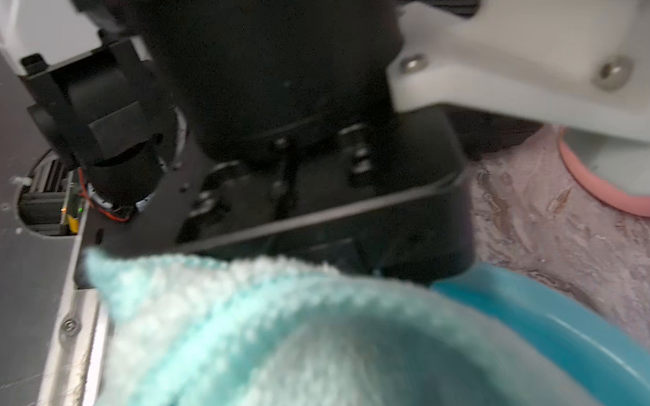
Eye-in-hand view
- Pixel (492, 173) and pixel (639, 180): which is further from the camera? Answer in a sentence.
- That's pixel (492, 173).
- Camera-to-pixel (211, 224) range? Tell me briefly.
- 0.07 m.
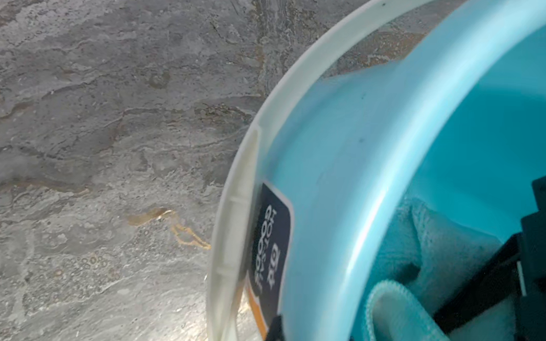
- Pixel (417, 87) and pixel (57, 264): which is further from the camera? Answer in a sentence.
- That's pixel (57, 264).
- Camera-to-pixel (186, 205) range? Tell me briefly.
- 0.25 m.
